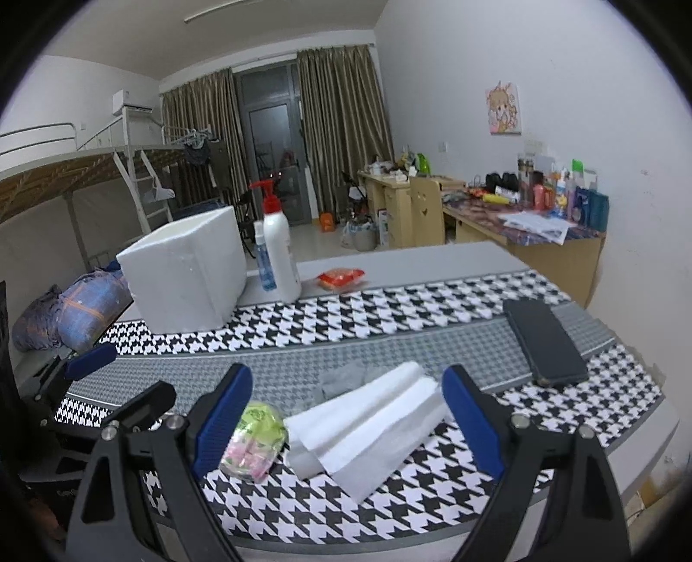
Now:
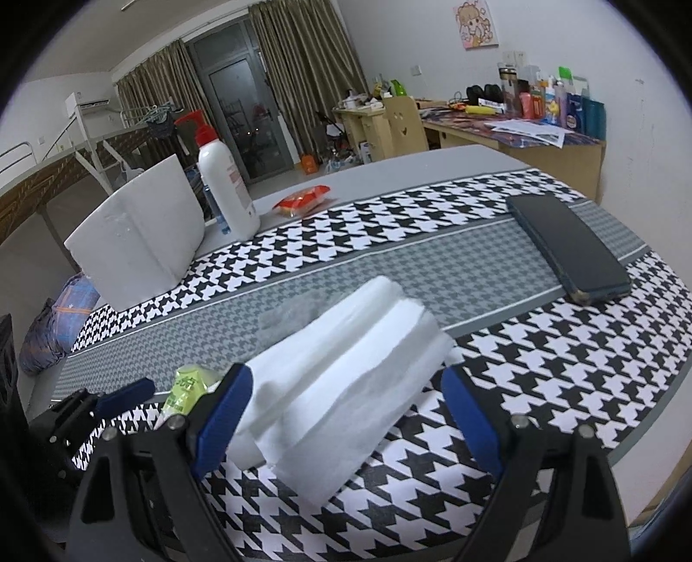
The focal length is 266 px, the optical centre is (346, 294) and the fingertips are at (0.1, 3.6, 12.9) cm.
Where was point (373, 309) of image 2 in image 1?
[406, 381]
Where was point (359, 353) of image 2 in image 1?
[396, 406]
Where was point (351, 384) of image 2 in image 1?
[391, 424]
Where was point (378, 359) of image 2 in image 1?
[409, 411]
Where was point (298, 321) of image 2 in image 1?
[352, 382]
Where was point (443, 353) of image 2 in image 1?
[443, 413]
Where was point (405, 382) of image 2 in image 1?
[422, 427]
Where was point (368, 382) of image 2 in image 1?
[401, 424]
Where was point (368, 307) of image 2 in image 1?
[403, 380]
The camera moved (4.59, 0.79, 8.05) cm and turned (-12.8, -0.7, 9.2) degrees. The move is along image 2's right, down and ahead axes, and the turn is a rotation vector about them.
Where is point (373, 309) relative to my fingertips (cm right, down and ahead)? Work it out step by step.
In image 1: (406, 381)
Lens distortion: too large to triangulate
Estimated depth: about 13.5 cm
Right of the camera = (x - centre x) * depth / focal length = (373 - 346) * 13.5 / 266 = 1.4 cm
Down from the camera = (y - centre y) * depth / focal length = (309 - 294) * 13.5 / 266 = 0.8 cm
From the fingertips = (right, down, depth) - fingertips = (1.4, 0.8, 13.5) - (0.1, 3.6, 12.9) = (1.3, -2.8, 0.6) cm
Between the fingers? no
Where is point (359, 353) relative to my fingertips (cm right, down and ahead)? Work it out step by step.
In image 1: (396, 406)
Lens distortion: too large to triangulate
Estimated depth: about 12.3 cm
Right of the camera = (x - centre x) * depth / focal length = (359 - 346) * 12.3 / 266 = 0.6 cm
Down from the camera = (y - centre y) * depth / focal length = (353 - 294) * 12.3 / 266 = 2.7 cm
From the fingertips = (right, down, depth) - fingertips = (0.6, 2.7, 12.3) - (0.1, 3.6, 12.9) = (0.5, -0.9, -0.6) cm
Between the fingers? maybe
